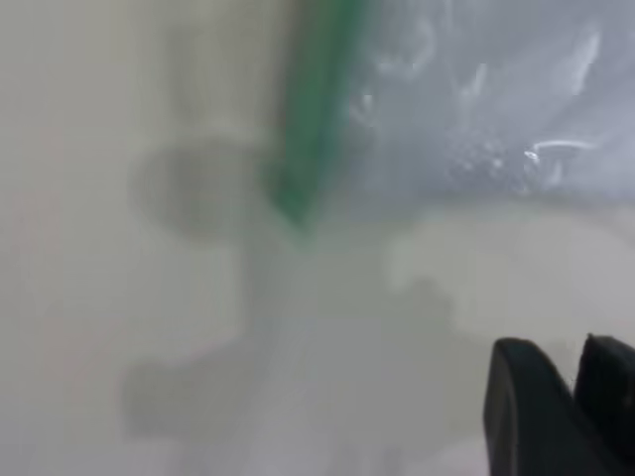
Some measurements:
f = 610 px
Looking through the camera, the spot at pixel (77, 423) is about 0.210 meters away.
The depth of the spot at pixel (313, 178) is 0.205 meters.
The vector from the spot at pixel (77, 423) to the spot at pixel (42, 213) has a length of 0.073 meters.
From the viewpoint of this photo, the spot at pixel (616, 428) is 0.106 meters away.
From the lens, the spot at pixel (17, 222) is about 0.200 meters away.
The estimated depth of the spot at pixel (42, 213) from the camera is 0.201 meters.
